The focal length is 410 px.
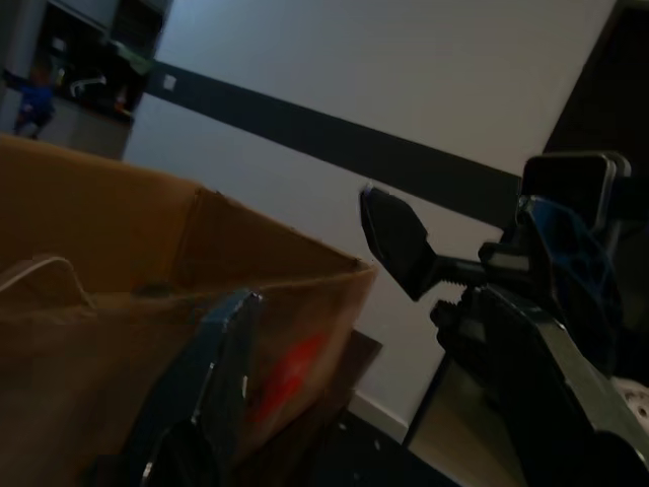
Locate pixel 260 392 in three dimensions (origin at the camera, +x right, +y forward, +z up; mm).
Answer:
(-47, 285, -103)

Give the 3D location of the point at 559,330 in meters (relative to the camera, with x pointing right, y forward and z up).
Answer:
(0.045, 0.081, -0.017)

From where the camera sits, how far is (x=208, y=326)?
85 mm

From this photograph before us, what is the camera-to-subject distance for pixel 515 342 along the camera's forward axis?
88 mm

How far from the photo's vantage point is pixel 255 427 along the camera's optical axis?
0.31 meters

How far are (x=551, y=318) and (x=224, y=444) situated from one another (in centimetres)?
6.9

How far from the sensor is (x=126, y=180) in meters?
0.43

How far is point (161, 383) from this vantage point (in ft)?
0.24

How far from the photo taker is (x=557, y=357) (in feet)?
0.25

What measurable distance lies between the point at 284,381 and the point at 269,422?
0.04 m

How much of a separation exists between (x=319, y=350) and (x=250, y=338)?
268 mm

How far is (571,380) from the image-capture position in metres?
0.07

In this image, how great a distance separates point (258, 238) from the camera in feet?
1.65

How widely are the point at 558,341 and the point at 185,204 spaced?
0.49m

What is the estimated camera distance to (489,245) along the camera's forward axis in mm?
206

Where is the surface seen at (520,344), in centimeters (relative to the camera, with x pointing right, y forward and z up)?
(4.0, 8.5, -2.1)
